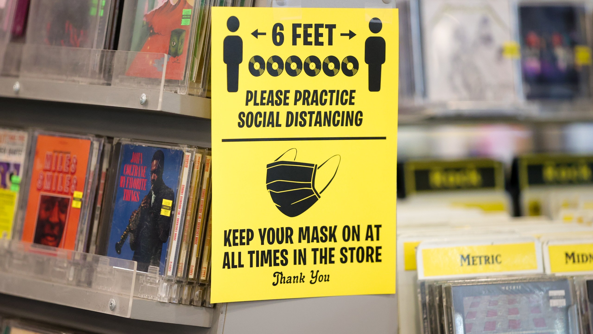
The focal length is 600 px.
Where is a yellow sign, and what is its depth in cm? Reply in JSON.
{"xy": [304, 152], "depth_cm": 50.5}
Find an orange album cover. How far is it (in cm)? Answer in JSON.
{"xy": [56, 190], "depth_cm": 55.6}
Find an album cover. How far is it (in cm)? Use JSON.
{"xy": [142, 202], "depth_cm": 52.1}
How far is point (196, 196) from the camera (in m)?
0.509
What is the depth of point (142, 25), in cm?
52.5
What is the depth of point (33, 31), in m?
0.562
